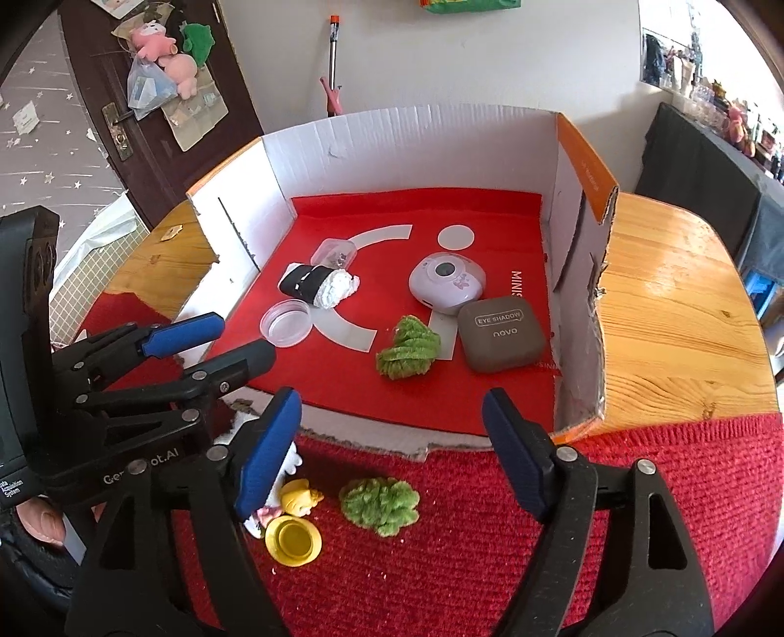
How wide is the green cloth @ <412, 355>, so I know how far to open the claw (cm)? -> Around 2.5 cm
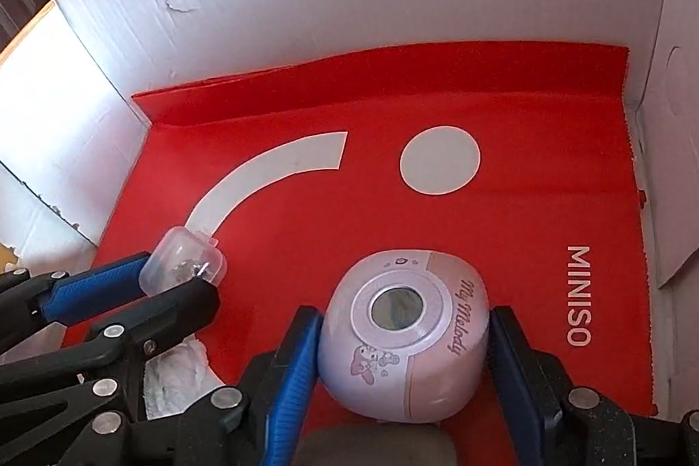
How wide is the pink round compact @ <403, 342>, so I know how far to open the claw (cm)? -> Around 4.2 cm
